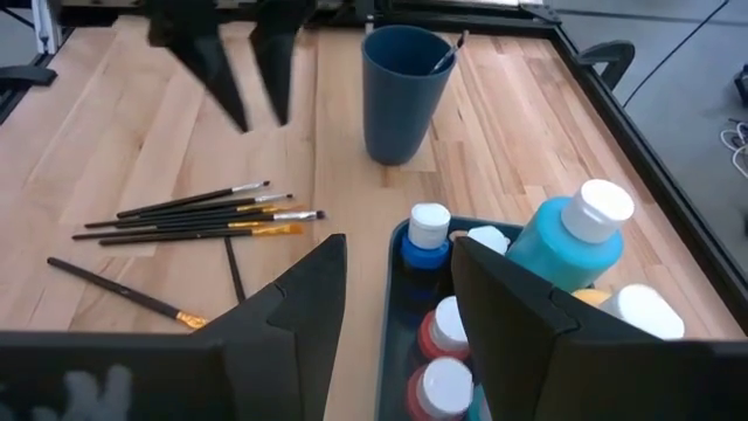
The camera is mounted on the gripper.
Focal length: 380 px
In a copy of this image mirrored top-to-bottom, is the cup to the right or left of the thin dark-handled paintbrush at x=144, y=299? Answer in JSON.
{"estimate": "right"}
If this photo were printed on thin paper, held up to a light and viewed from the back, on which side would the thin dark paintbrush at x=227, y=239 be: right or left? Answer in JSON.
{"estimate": "right"}
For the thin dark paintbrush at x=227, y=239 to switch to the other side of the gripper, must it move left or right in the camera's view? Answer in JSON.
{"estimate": "right"}
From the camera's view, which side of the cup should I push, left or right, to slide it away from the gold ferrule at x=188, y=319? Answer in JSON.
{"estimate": "left"}
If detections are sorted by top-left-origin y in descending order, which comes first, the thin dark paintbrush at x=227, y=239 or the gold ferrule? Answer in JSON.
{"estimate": "the gold ferrule"}
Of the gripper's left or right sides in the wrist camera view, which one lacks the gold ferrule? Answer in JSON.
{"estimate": "right"}
